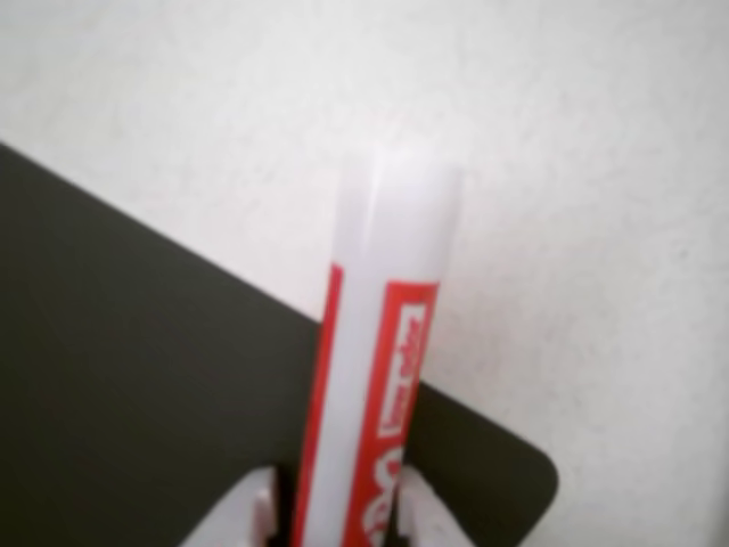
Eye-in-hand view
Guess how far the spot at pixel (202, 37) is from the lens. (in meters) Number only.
0.061

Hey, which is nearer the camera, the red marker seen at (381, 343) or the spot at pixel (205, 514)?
red marker seen at (381, 343)

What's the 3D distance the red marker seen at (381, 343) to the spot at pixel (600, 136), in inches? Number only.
2.0

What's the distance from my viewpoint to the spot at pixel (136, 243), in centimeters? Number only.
6.7

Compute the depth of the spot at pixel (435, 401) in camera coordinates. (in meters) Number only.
0.073

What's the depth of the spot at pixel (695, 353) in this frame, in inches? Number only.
2.8

